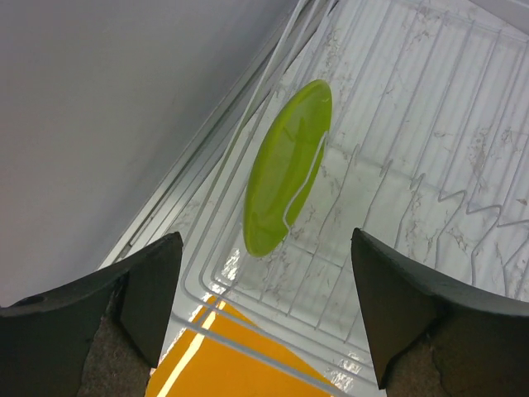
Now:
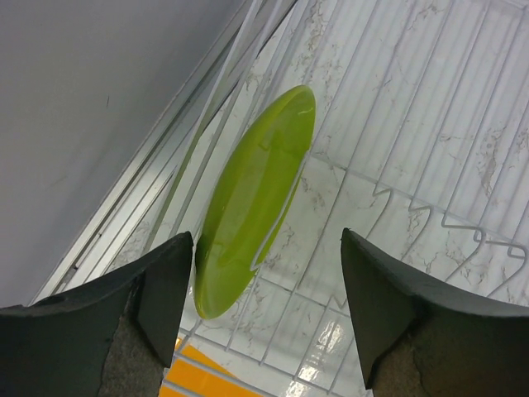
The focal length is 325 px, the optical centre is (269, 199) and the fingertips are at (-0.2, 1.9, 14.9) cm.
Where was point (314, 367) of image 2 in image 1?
[332, 324]
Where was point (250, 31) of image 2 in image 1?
[283, 48]
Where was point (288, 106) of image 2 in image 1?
[310, 94]
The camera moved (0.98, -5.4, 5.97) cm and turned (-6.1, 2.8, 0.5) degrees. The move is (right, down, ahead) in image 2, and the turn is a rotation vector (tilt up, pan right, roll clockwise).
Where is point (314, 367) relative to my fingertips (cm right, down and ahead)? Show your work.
Same point in image 1: (332, 324)
Lens distortion: small
Without the rotation = (332, 324) rotated by (6.1, -2.8, -0.5) degrees = (315, 284)
Shift in y = 284 - 367 = -83 px
Pixels from centre = 284 - 199 = 85 px
Depth = (focal length × move down - pixels from centre × move ahead) / shift = (325 × (-5.4) - 85 × 5.97) / (-83) = (-1755 - 507.45) / (-83) = -2262.45 / (-83) = 27.3 cm
Right of the camera ≈ 3.8 cm
Down from the camera ≈ 14.3 cm
From the fingertips = (right, down, depth) - fingertips = (3.8, 14.3, 27.3) - (-0.2, 1.9, 14.9) = (4.0, 12.4, 12.4) cm
If I closed now, would that point be between the fingertips? no
